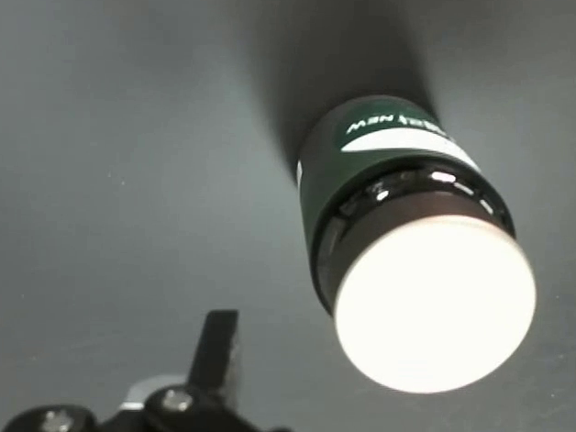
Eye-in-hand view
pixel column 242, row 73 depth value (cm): 27.0
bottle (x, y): column 396, row 167
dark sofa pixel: Not in frame.
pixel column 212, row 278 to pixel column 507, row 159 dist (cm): 14.0
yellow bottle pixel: No yellow bottle visible.
